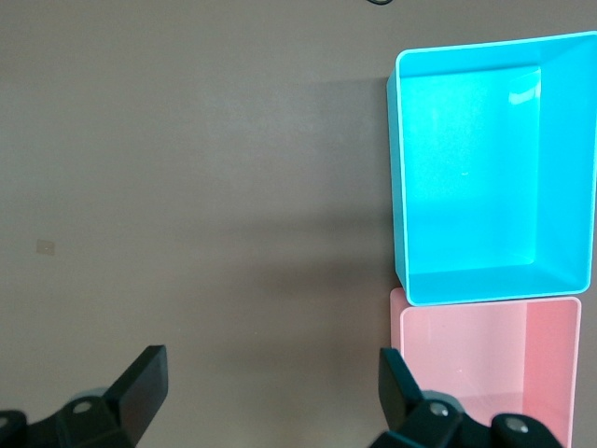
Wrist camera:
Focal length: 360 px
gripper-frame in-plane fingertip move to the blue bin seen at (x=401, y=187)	14.3 centimeters to the right / 7.4 centimeters up
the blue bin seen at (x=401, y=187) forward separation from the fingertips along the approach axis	30.8 centimeters
